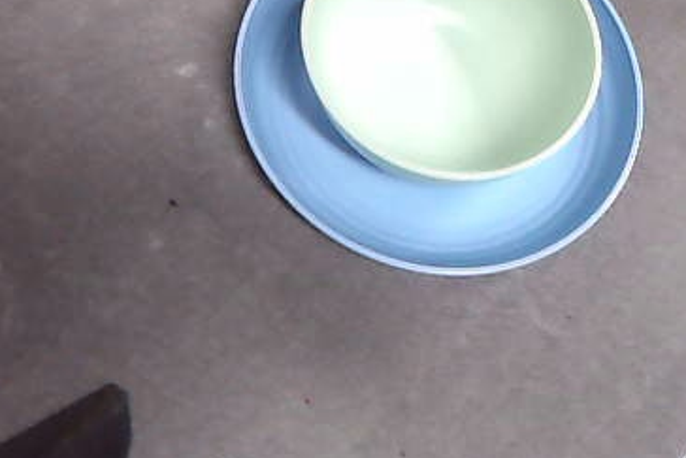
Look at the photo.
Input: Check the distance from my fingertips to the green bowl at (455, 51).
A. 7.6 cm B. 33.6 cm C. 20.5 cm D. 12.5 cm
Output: B
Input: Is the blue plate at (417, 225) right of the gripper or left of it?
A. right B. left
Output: B
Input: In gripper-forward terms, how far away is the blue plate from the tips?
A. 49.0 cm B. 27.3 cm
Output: B
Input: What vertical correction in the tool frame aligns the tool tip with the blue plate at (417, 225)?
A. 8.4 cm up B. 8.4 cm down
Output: B
